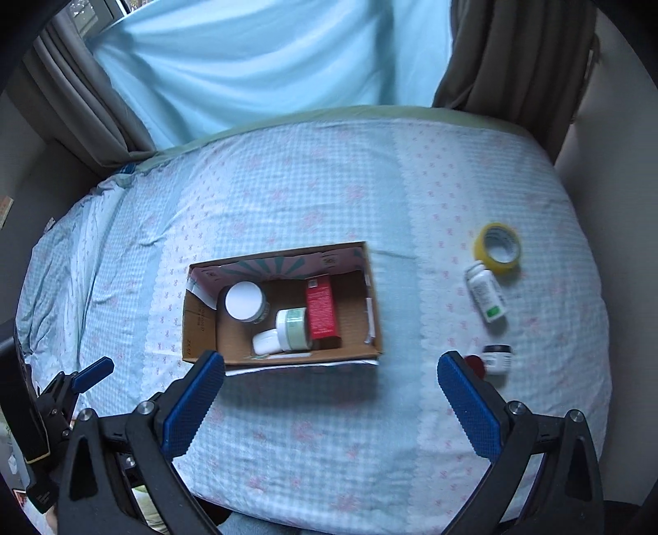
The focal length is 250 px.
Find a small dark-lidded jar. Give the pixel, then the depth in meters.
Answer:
[498, 359], 0.313 meters

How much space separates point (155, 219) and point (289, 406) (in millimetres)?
627

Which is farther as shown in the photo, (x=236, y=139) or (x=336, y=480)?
(x=236, y=139)

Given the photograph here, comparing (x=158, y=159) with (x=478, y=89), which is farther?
(x=158, y=159)

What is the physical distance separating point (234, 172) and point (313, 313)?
452 mm

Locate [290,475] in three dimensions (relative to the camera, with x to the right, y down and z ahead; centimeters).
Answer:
(-6.7, 33.3, 33.4)

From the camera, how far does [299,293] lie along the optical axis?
1.465 feet

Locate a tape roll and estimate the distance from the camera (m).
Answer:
(498, 247), 0.414 m

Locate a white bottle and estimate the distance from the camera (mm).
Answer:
[485,296], 357 mm

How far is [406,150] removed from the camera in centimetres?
52.2

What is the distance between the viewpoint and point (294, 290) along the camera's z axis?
450mm

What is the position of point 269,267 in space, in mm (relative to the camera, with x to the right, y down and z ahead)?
(-101, -23, 414)

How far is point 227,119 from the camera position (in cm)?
83.9

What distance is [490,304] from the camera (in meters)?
0.352

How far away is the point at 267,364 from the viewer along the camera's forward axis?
0.319 meters

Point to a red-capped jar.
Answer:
(476, 364)

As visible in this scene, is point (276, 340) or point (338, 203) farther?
point (338, 203)

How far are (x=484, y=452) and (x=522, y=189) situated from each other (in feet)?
2.034

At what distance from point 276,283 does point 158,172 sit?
2.202 ft

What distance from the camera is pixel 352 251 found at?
379mm

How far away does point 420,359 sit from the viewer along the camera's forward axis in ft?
1.251
